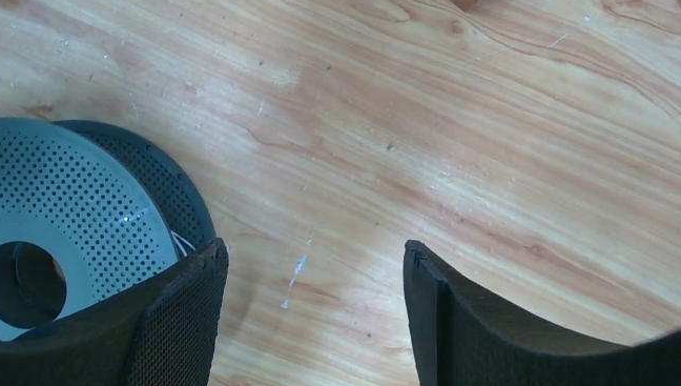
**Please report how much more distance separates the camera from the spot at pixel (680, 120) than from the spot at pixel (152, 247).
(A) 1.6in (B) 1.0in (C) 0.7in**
A

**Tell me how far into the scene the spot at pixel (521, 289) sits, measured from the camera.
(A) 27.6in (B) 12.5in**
B

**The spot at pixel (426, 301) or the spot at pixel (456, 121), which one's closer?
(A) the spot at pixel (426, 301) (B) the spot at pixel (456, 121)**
A

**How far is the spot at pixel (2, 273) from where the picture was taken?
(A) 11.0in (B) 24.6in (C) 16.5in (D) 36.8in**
A

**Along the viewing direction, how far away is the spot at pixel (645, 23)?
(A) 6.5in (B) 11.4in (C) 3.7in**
B

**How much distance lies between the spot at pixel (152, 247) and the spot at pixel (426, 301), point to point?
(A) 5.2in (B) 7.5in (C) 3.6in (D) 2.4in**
B

